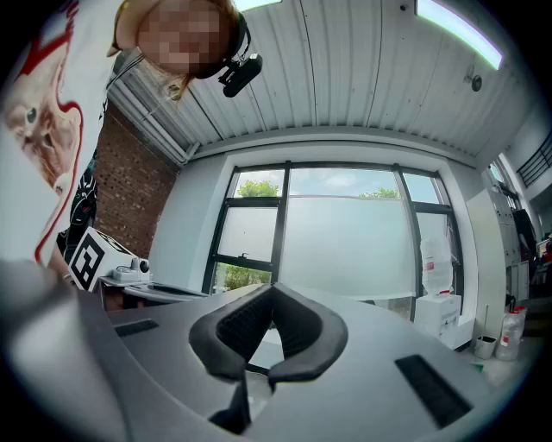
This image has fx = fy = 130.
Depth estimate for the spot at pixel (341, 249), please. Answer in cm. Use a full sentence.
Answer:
The camera is separated from the spot at pixel (341, 249) by 140cm.
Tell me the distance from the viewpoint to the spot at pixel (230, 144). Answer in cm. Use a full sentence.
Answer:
From the lens, the spot at pixel (230, 144) is about 194cm away.
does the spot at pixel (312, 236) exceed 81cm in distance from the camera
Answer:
yes
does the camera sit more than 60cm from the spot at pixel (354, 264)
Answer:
yes
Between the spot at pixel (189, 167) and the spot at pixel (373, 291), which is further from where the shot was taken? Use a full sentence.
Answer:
As for the spot at pixel (373, 291) and the spot at pixel (189, 167), the farther away is the spot at pixel (189, 167).
